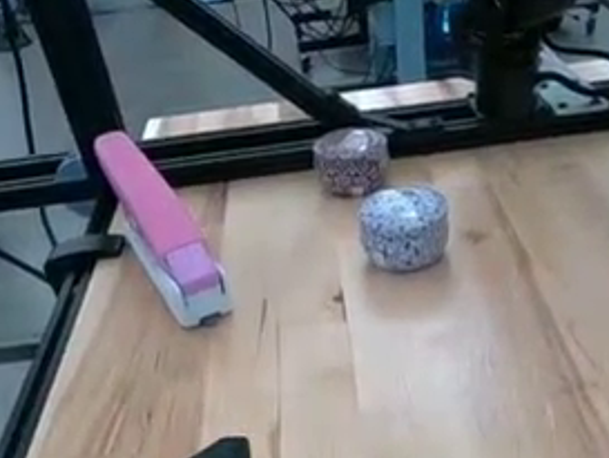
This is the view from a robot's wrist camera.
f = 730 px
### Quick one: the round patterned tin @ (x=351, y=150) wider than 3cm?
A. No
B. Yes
B.

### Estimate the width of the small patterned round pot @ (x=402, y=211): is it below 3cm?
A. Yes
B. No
B.

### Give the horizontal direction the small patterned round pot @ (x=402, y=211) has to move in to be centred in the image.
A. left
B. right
A.

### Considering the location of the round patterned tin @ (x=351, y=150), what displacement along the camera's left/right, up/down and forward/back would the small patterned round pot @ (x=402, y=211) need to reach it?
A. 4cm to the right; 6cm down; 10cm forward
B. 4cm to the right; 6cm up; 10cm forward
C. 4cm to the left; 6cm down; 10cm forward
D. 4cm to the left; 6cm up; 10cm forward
D.

